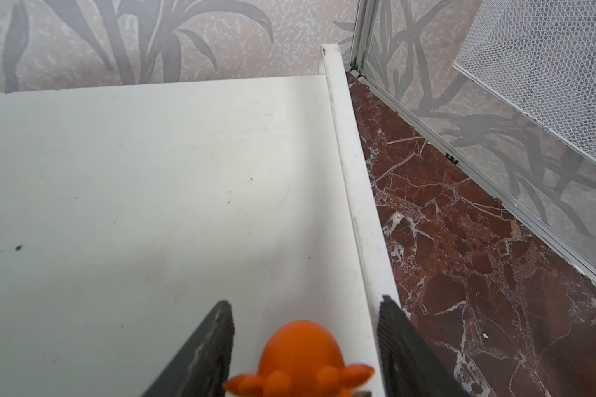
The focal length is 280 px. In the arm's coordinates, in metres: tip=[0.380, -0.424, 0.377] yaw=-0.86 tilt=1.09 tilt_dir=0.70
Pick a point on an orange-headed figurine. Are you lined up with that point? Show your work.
Orange-headed figurine: at (303, 376)
Going straight down, the gripper lands at: (303, 318)
Offset right in the image ≈ 0.000 m
Offset up in the image ≈ -0.014 m
Image right, in the arm's axes = (cos(yaw), sin(yaw)) = (cos(-0.86), sin(-0.86)) = (0.652, -0.758)
Image up, in the arm's axes = (-sin(yaw), cos(yaw)) = (0.758, 0.652)
Move = offset right × image right + offset up × image up = 0.000 × (0.652, -0.758) + (-0.014) × (0.758, 0.652) = (-0.011, -0.009) m
New position = tip + move = (0.380, -0.424) + (-0.011, -0.009) = (0.369, -0.433) m
Distance to move = √((-0.011)² + (-0.009)²) = 0.014 m
Lined up (within 0.02 m)? 0.014 < 0.02, so yes
